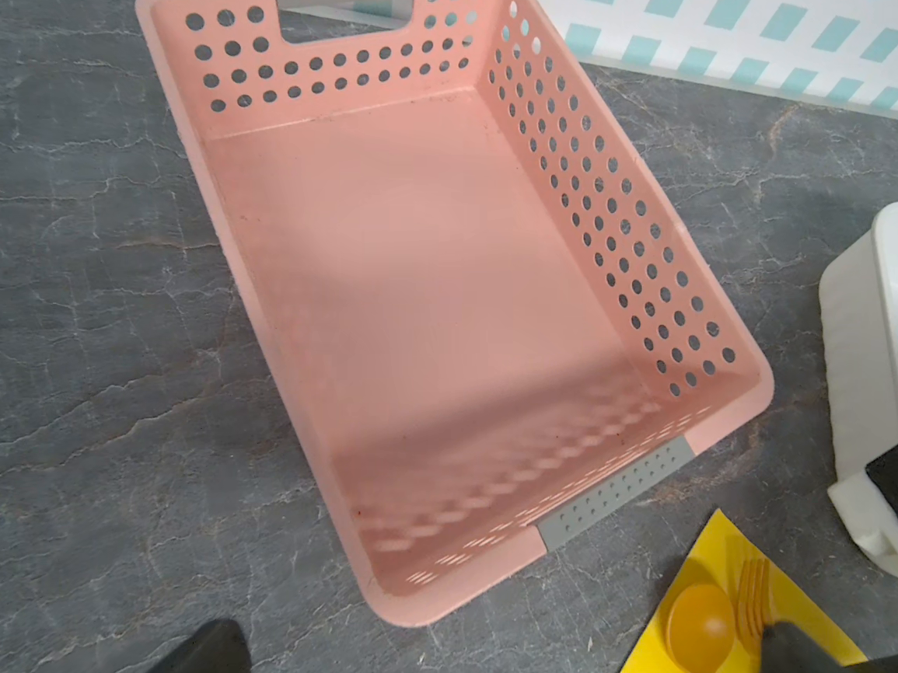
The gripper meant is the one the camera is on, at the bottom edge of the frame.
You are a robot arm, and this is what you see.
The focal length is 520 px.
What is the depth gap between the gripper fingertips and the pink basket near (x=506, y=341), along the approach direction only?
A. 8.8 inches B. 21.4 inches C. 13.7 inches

A

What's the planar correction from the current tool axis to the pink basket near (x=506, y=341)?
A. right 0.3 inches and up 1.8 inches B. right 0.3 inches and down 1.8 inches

B

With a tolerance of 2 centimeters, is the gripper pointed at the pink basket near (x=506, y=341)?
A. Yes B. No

B

